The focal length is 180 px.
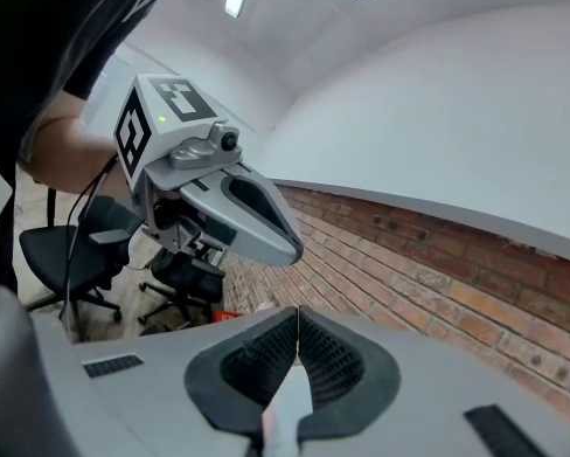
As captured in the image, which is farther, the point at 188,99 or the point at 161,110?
the point at 188,99

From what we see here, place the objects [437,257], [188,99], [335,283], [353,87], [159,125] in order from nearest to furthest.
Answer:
[159,125], [188,99], [437,257], [335,283], [353,87]

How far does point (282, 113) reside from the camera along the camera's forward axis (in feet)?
9.470

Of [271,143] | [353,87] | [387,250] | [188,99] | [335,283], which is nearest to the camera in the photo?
[188,99]

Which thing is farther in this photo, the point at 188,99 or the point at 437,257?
the point at 437,257

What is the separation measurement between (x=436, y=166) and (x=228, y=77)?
337.1 cm

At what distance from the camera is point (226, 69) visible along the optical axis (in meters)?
2.294

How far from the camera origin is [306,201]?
3.961 feet

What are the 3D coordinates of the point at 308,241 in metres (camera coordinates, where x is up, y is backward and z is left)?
(-0.074, -0.993, -0.135)

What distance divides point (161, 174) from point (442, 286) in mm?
650

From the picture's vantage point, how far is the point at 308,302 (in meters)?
0.784

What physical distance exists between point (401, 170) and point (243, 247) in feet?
2.041

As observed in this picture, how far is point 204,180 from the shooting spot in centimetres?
13.0

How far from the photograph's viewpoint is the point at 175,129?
3.82 inches

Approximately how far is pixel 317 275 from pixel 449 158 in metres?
0.705

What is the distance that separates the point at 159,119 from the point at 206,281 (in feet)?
4.663

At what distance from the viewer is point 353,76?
4.275 ft

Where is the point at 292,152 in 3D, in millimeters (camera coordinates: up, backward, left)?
(664, -1465, -62)

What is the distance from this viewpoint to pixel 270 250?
0.409ft

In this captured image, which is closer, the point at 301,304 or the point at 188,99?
the point at 188,99

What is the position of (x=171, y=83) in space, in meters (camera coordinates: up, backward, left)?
(0.119, -0.108, 0.098)

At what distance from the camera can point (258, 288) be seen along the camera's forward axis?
117.7 centimetres

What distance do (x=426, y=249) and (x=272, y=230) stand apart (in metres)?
0.589
